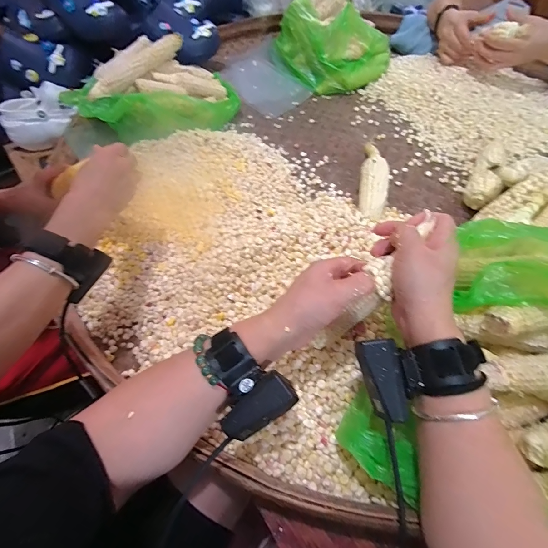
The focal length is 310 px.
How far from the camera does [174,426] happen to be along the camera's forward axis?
0.278 m

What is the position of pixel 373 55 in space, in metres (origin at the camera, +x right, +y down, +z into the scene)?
(0.256, -0.562, 0.794)

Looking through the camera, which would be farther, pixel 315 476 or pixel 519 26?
pixel 519 26

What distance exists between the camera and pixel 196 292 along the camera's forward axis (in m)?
0.453

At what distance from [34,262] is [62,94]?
0.616m

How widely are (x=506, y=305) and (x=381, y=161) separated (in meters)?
0.335

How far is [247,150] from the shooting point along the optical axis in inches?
24.06

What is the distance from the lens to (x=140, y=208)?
557 mm

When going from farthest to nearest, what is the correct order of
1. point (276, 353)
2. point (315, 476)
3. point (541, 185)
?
point (541, 185), point (315, 476), point (276, 353)

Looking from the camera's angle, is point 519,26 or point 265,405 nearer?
point 265,405

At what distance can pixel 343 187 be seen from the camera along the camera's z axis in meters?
0.587

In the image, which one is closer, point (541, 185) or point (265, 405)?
point (265, 405)

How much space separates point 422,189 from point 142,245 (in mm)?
519

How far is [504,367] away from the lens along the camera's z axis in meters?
0.285

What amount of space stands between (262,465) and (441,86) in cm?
84.7

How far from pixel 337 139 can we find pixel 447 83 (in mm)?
310

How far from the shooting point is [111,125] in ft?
2.303

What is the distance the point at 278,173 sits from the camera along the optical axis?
23.58 inches

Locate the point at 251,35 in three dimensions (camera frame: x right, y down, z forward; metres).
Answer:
(-0.071, -0.744, 0.957)

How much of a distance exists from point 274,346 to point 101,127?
2.281 feet

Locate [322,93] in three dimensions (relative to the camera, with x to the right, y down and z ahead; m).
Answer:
(0.127, -0.479, 0.820)

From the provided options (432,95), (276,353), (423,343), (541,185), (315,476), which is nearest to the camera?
(423,343)

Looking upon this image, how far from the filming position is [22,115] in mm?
711
